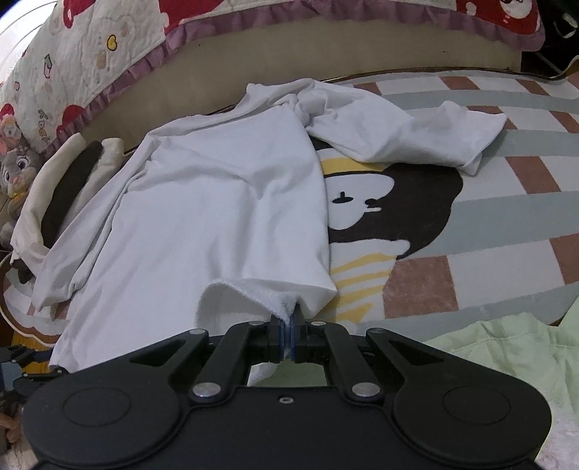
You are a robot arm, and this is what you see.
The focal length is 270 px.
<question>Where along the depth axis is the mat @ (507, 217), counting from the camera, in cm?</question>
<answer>Approx. 22.1 cm</answer>
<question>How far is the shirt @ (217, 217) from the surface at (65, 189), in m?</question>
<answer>Approx. 0.449 m</answer>
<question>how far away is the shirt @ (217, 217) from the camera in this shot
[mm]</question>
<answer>Approx. 338 mm</answer>
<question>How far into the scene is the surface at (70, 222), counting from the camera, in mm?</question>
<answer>Approx. 451 mm</answer>
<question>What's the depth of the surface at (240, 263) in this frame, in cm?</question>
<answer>Approx. 29.0 cm</answer>
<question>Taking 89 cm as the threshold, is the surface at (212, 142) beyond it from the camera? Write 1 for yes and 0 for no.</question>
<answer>0</answer>
